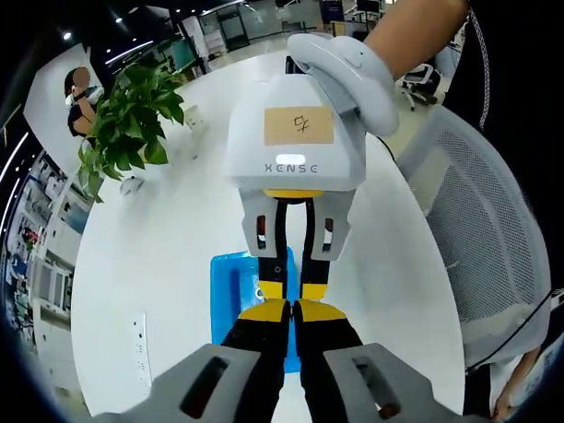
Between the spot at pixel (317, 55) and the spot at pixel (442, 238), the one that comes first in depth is the spot at pixel (317, 55).
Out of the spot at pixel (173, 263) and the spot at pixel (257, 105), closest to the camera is the spot at pixel (257, 105).
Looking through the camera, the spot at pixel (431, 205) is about 32.5 centimetres away.
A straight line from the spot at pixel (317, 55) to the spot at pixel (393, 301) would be 29.7 centimetres long.
